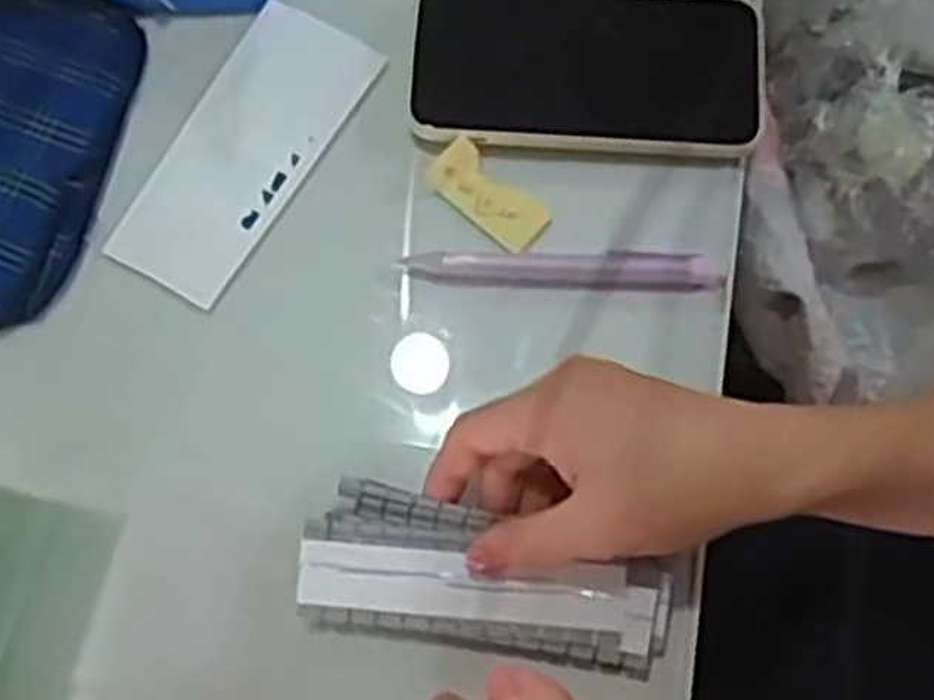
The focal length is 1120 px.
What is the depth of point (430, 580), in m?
0.43
